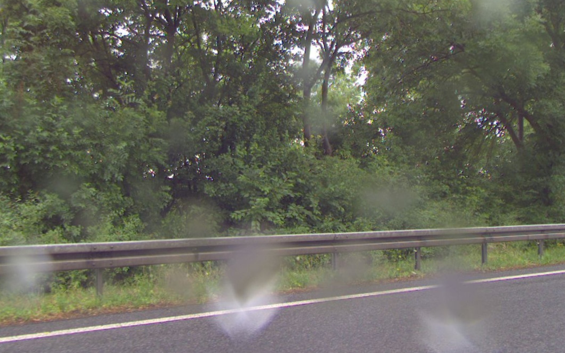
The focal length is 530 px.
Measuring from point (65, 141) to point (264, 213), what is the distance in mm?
3958

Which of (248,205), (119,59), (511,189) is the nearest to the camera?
(248,205)

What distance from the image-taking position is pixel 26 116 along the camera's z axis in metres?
9.47

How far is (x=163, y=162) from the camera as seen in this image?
32.5ft

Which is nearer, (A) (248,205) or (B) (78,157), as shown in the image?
(B) (78,157)

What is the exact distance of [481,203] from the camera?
17.4 meters

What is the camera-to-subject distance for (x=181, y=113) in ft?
37.3

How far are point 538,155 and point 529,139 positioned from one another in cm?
138

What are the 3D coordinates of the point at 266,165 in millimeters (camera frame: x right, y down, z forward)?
(-402, -236, 11963)

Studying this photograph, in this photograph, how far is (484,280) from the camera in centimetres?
892

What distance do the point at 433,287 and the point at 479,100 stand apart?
13332mm

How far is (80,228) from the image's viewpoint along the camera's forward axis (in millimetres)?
2128

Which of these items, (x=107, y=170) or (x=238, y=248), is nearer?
(x=238, y=248)

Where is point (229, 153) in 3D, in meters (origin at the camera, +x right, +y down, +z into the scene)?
(-1.23, -0.52, 11.88)

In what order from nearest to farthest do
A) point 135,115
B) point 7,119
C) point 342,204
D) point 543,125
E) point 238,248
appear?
point 238,248 → point 7,119 → point 135,115 → point 342,204 → point 543,125

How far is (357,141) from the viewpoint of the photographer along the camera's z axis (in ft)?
53.4

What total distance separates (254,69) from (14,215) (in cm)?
1108

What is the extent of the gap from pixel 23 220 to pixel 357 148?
14.6 m

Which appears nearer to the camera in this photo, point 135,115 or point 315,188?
point 135,115

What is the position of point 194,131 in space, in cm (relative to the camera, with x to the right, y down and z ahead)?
(-176, -86, 1031)

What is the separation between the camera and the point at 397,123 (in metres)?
16.0

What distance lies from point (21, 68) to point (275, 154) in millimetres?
5611

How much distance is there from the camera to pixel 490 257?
1141cm
